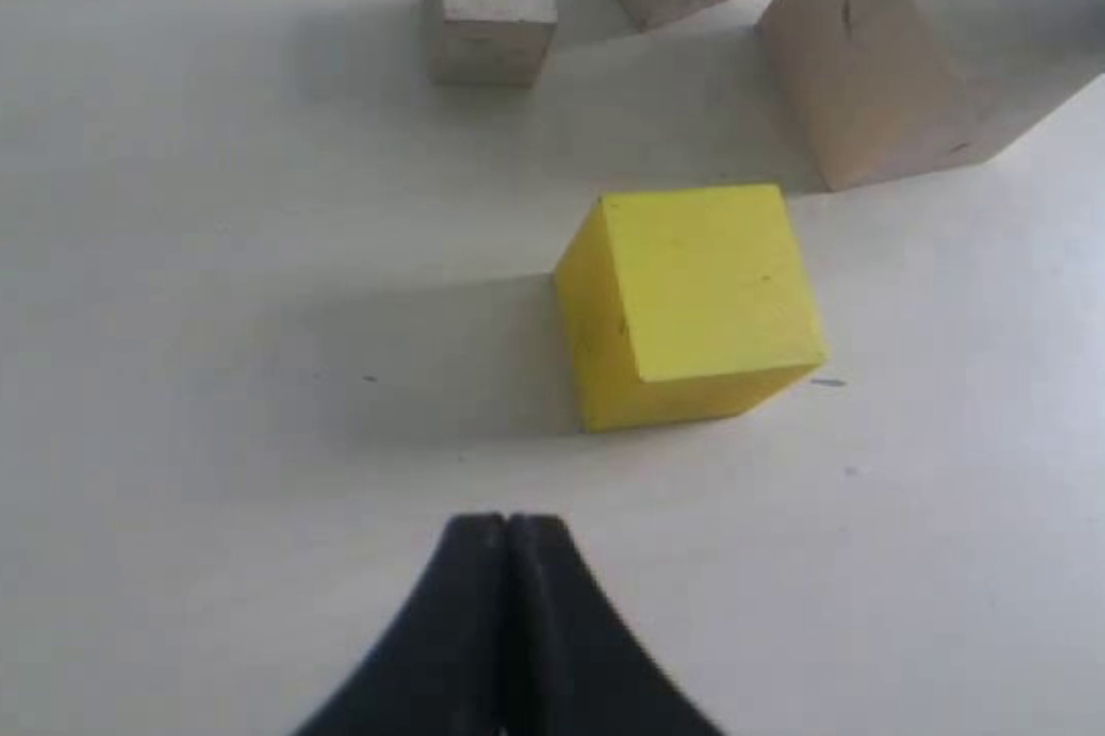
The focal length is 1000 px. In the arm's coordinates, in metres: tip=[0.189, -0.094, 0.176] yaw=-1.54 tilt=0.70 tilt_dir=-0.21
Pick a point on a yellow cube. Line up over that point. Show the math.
Yellow cube: pixel (683, 287)
Spot straight below the gripper: (382, 627)
Gap right in the picture ~ 0.079 m
Gap up in the picture ~ 0.095 m
Picture right, in the arm's axes = (cos(yaw), sin(yaw)) = (cos(-1.54), sin(-1.54)) = (0.031, -1.000)
Picture up, in the arm's axes = (-sin(yaw), cos(yaw)) = (1.000, 0.031)
Move = gap right * picture right + gap up * picture up = 0.079 * (0.031, -1.000) + 0.095 * (1.000, 0.031) = (0.097, -0.076) m
New position = tip + move = (0.189, -0.094) + (0.097, -0.076) = (0.286, -0.170) m
Distance to move = sqrt(0.097**2 + (-0.076)**2) = 0.123 m
Lined up before moving (within 0.02 m)? 0.123 >= 0.02, so no
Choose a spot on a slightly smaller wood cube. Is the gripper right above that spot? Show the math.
Slightly smaller wood cube: pixel (493, 9)
Spot straight below the gripper: (382, 627)
Gap right in the picture ~ 0.027 m
Gap up in the picture ~ 0.202 m
Picture right, in the arm's axes = (cos(yaw), sin(yaw)) = (cos(-1.54), sin(-1.54)) = (0.031, -1.000)
Picture up, in the arm's axes = (-sin(yaw), cos(yaw)) = (1.000, 0.031)
Move = gap right * picture right + gap up * picture up = 0.027 * (0.031, -1.000) + 0.202 * (1.000, 0.031) = (0.203, -0.021) m
New position = tip + move = (0.189, -0.094) + (0.203, -0.021) = (0.392, -0.115) m
Distance to move = sqrt(0.203**2 + (-0.021)**2) = 0.204 m
Lined up (within 0.02 m)? 0.204 >= 0.02, so no
